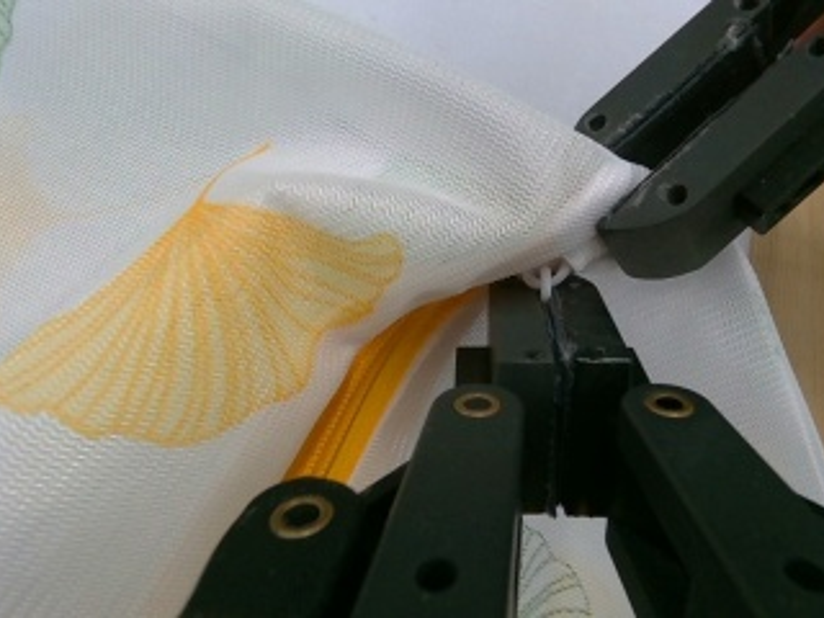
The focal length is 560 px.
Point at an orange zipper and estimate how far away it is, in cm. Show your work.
Location: (361, 400)
Endpoints: (354, 363), (396, 393)
Span in pixels = √((396 − 354)² + (393 − 363)²) = 52 px
Real span ≈ 1.1 cm
Distance = focal length × real span / span in pixels = 560 × 1.1 / 52 = 11.8 cm
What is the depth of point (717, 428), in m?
0.069
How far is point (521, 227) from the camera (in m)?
0.116
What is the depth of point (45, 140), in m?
0.134
